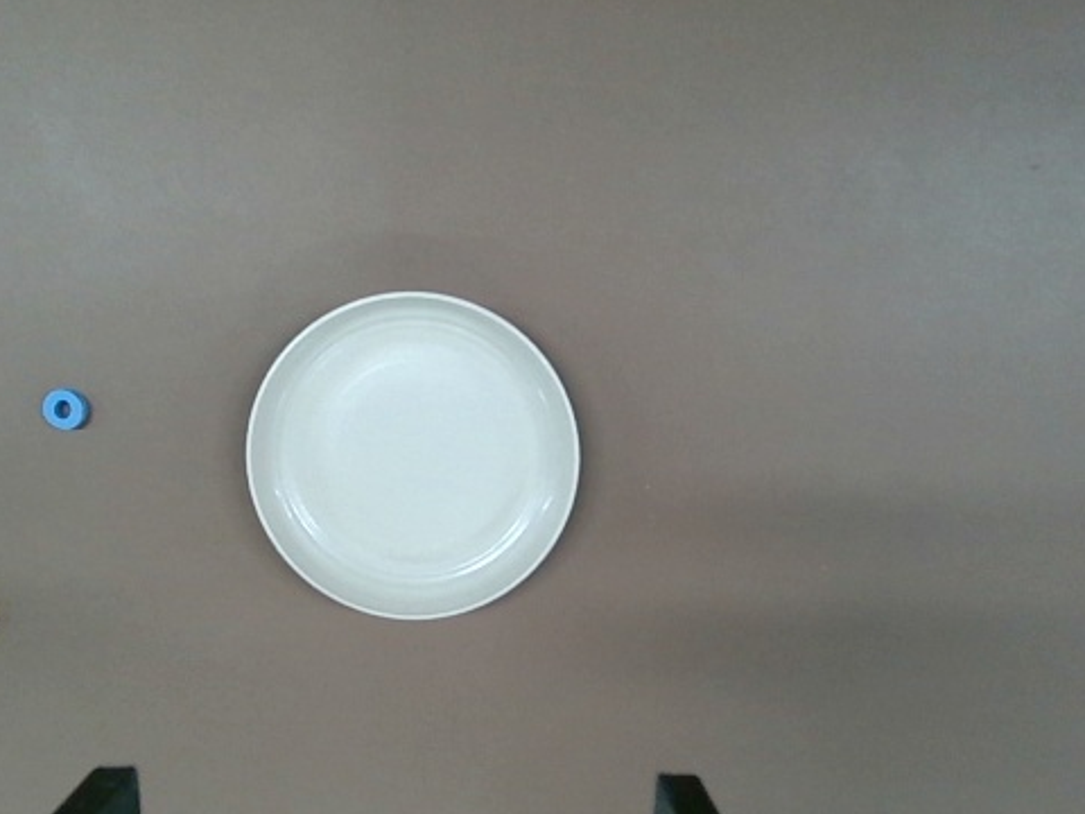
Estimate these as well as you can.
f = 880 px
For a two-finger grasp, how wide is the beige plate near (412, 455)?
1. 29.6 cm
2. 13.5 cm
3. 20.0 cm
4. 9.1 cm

3. 20.0 cm

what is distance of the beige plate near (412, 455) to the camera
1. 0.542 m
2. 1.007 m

1. 0.542 m

